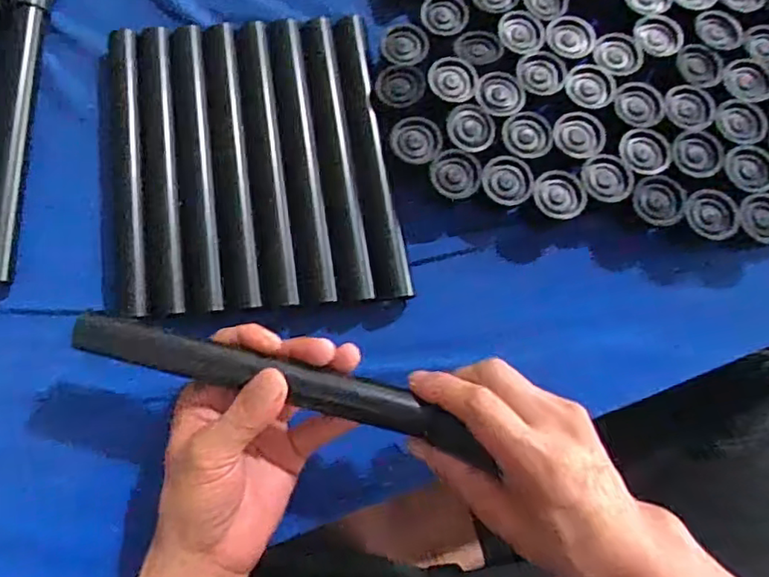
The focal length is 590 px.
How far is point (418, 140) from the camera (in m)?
0.41
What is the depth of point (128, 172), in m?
0.43
